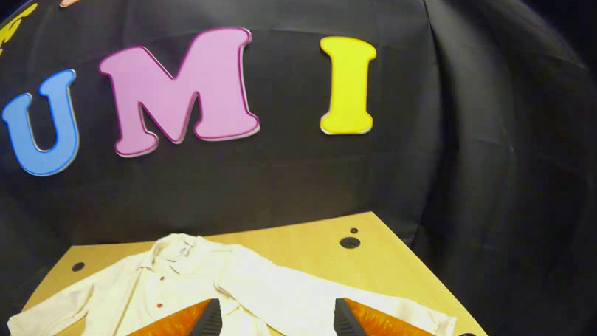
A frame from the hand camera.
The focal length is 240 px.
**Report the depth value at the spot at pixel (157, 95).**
17in

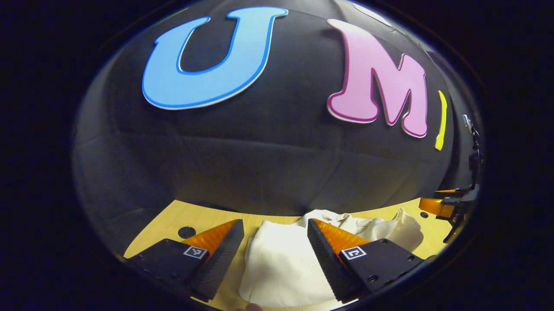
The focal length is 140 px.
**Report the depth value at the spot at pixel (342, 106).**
8in

